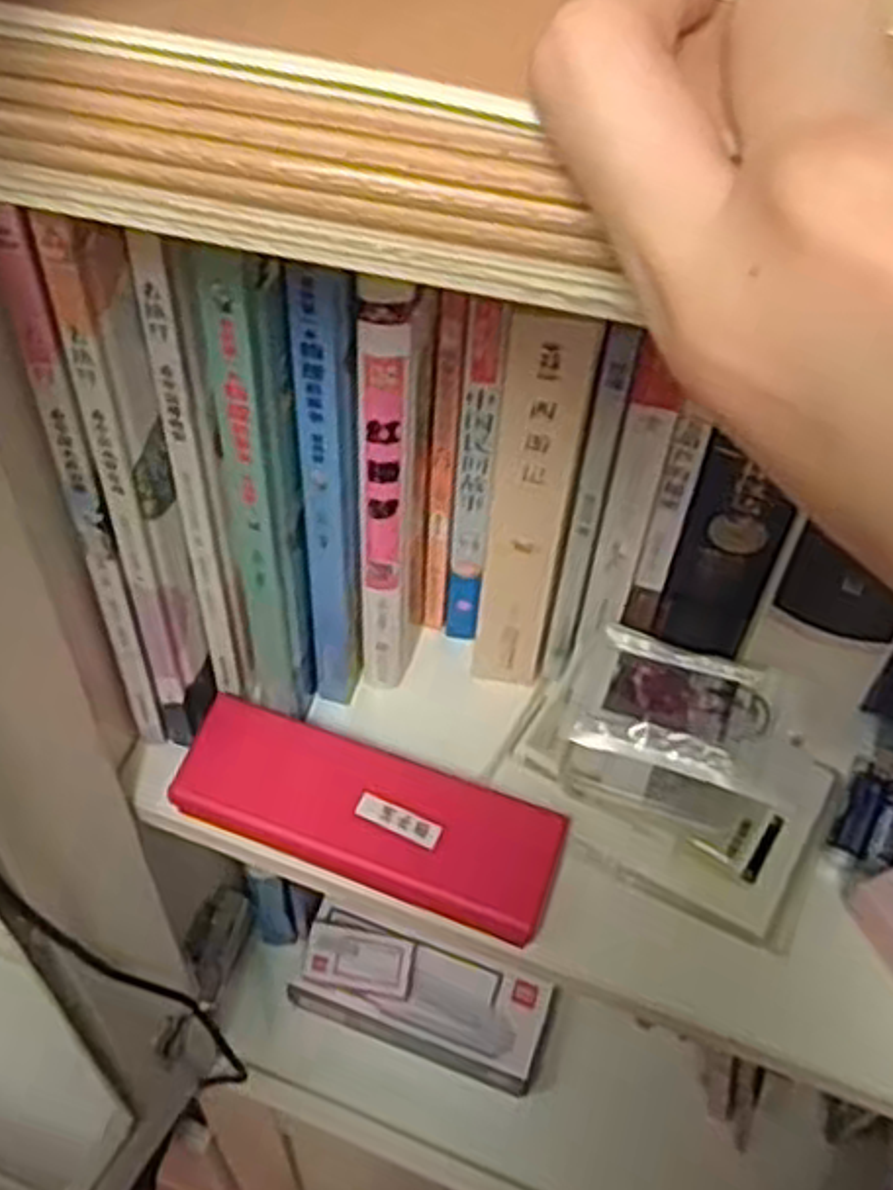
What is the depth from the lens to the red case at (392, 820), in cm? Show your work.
Edge pixels: (189, 745), (552, 887)
Physical size across the line of sight: about 16.3 cm
Size in pixels = sqrt((552 - 189)^2 + (887 - 745)^2) = 390 px
Focal length: about 1230 px
Distance = focal length * physical size / size in pixels = 1230 * 16.3 / 390 = 51.4 cm
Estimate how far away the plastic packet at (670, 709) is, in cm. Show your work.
Edge pixels: (576, 680), (768, 735)
Physical size across the line of sight: about 8.2 cm
Size in pixels = sqrt((768 - 576)^2 + (735 - 680)^2) = 200 px
Distance = focal length * physical size / size in pixels = 1230 * 8.2 / 200 = 50.4 cm
